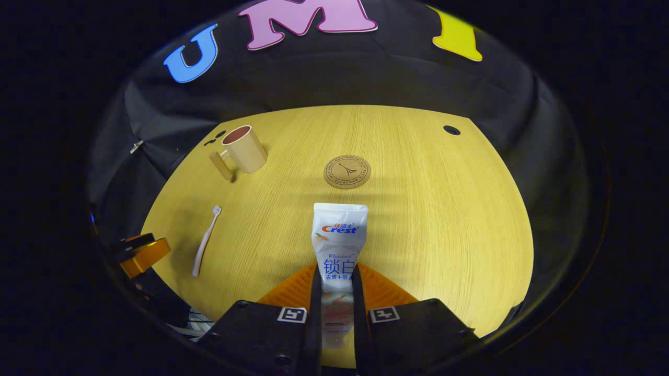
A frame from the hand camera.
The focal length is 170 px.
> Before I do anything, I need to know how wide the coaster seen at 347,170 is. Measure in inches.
Approximately 3.6 in.
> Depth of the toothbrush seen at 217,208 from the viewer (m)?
Close to 0.301 m.
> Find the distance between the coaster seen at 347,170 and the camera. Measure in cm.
The depth is 33.0 cm.
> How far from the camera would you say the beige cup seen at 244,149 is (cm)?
Around 31.0 cm.
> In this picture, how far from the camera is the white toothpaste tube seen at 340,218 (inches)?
I'd say 5.6 in.
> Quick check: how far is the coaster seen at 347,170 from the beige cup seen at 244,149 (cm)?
Around 22.4 cm.
